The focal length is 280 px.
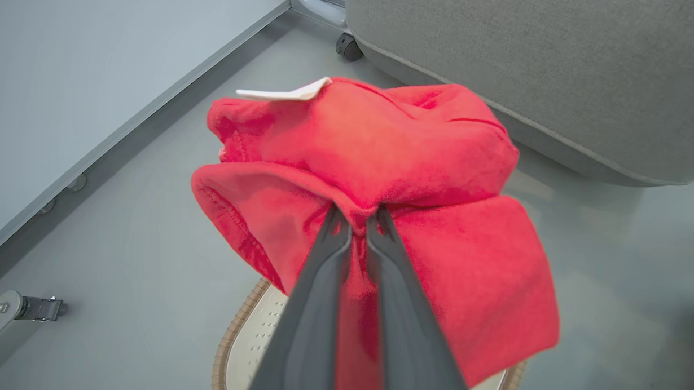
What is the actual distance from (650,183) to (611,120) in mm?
109

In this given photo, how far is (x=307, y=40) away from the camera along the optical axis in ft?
2.18

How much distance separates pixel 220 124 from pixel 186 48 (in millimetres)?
483

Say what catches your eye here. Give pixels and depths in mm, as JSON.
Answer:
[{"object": "caster", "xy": [348, 47], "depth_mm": 589}]

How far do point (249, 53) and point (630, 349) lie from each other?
2.932 ft

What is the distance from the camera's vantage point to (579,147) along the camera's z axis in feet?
1.16

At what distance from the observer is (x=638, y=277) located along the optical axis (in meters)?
0.39

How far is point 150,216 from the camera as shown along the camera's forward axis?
0.51 meters

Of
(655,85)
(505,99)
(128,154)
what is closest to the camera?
(655,85)

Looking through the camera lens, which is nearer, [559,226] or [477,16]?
[477,16]

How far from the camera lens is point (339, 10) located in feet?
1.97

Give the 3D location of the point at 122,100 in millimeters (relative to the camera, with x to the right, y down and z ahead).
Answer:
(-380, -160, 452)

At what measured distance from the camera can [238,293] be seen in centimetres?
43.8

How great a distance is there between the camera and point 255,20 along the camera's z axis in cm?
55.1

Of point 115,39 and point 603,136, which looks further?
point 115,39

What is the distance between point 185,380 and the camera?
1.305 feet

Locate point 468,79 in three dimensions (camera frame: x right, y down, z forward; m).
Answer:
(0.178, -0.170, 0.395)

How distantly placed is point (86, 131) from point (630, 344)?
882 mm
